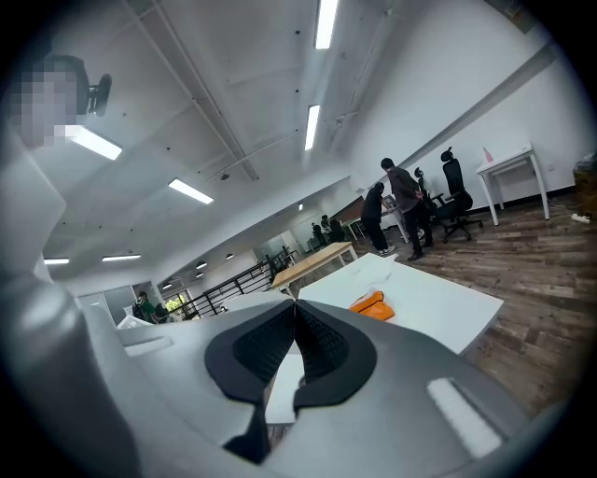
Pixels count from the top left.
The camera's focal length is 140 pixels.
(1) depth of the point at (166,205) relative to the point at (221,144), how much more
A. 2.7 feet
B. 0.5 feet
C. 0.9 feet
D. 1.6 feet
Solution: D.
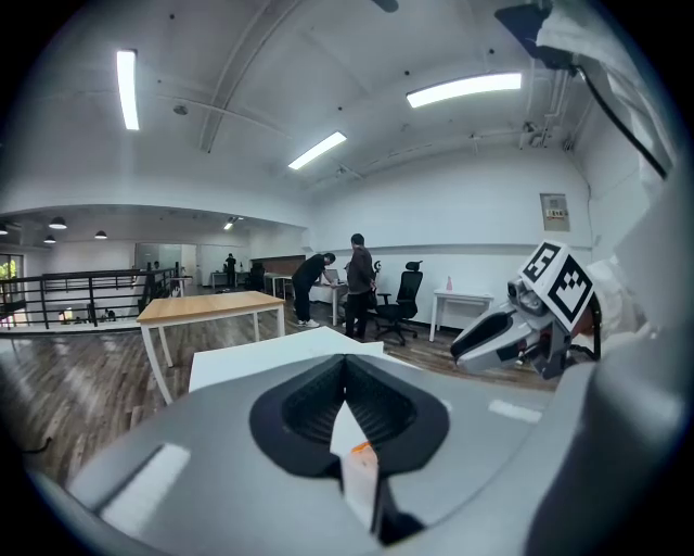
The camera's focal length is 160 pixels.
(2) depth of the point at (219,269) relative to the point at (446,282), how much more
A. 6.9 feet
B. 14.5 feet
Solution: A.
